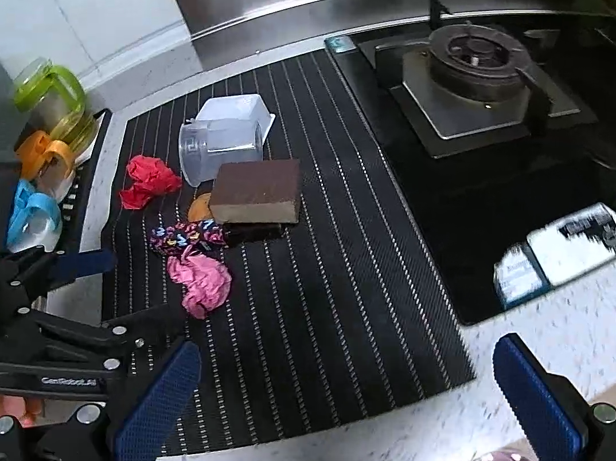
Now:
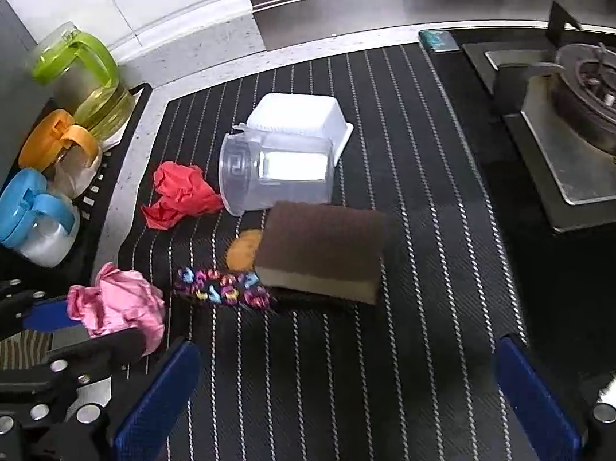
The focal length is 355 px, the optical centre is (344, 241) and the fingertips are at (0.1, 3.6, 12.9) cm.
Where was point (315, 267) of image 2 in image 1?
[253, 197]
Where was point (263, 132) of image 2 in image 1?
[208, 121]
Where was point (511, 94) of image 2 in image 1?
[391, 70]
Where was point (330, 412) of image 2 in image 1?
[277, 311]
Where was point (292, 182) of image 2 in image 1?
[233, 151]
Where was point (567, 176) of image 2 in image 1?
[442, 121]
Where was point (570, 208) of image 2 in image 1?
[445, 142]
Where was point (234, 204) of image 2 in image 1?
[191, 176]
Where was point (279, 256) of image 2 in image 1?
[227, 195]
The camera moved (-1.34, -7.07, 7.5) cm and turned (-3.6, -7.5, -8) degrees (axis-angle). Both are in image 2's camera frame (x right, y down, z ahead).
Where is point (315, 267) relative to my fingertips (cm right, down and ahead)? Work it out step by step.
In image 1: (253, 197)
Lens distortion: small
With the camera's turn undone = (253, 197) rotated by (3.6, 7.5, 8) degrees = (309, 167)
Shift in y = 167 - 267 = -100 px
Pixels from centre = 167 - 241 = -74 px
Depth = (focal length * move down - pixels from centre * move ahead) / shift = (355 * (-7.07) - (-74) * 7.5) / (-100) = (-2509.85 - (-555)) / (-100) = -1954.85 / (-100) = 19.5 cm
Right of the camera = (x - centre x) * depth / focal length = (315 - 344) * 19.5 / 355 = -1.6 cm
Down from the camera = (y - centre y) * depth / focal length = (267 - 241) * 19.5 / 355 = 1.4 cm
From the fingertips = (right, down, depth) - fingertips = (-1.6, 1.4, 19.5) - (0.1, 3.6, 12.9) = (-1.7, -2.2, 6.6) cm
If I closed now, would that point be between the fingertips? no
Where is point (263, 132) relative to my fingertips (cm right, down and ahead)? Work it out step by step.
In image 1: (208, 121)
Lens distortion: too large to triangulate
Depth by eye ≈ 22.8 cm
Right of the camera ≈ -5.5 cm
Down from the camera ≈ -7.4 cm
From the fingertips = (right, down, depth) - fingertips = (-5.5, -7.4, 22.8) - (0.1, 3.6, 12.9) = (-5.6, -11.0, 9.9) cm
If I closed now, would that point be between the fingertips? no
